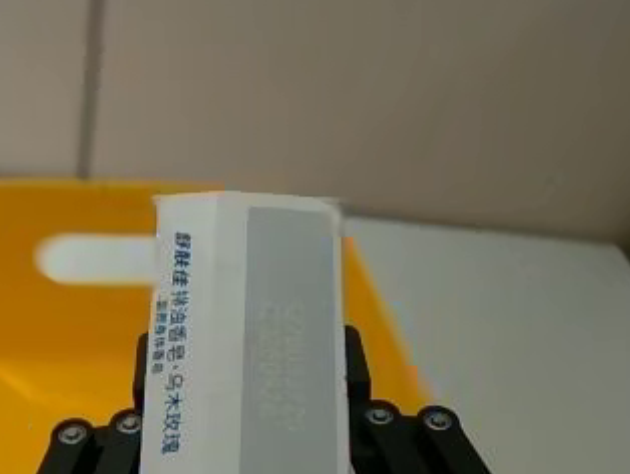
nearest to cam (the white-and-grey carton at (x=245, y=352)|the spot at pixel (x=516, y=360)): white-and-grey carton at (x=245, y=352)
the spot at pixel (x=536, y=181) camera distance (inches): 21.8
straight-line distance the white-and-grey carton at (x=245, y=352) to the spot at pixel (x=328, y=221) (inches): 1.3
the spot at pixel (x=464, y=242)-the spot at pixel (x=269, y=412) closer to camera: spot at pixel (x=269, y=412)
